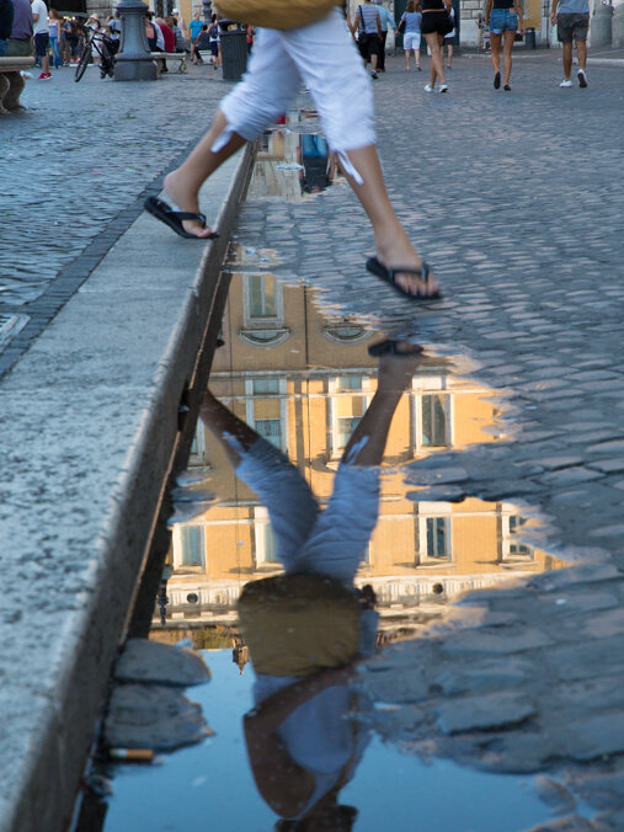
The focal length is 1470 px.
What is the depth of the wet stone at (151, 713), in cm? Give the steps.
Opposite edges: (104, 724), (210, 731)
Physical span ≈ 14.9 cm
Span in the image = √((210 − 104)² + (731 − 724)²) = 106 px
Distance from the camera = focal length × physical span ÷ span in the image = 1470 × 14.9 ÷ 106 = 206.6 cm
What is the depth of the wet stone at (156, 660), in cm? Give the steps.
Opposite edges: (116, 664), (210, 672)
Physical span ≈ 14.4 cm
Span in the image = √((210 − 116)² + (672 − 664)²) = 94 px
Distance from the camera = focal length × physical span ÷ span in the image = 1470 × 14.4 ÷ 94 = 225.2 cm
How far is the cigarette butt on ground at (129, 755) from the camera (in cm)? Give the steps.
Opposite edges: (109, 754), (155, 756)
Physical span ≈ 6.2 cm
Span in the image = √((155 − 109)² + (756 − 754)²) = 46 px
Distance from the camera = focal length × physical span ÷ span in the image = 1470 × 6.2 ÷ 46 = 198.1 cm
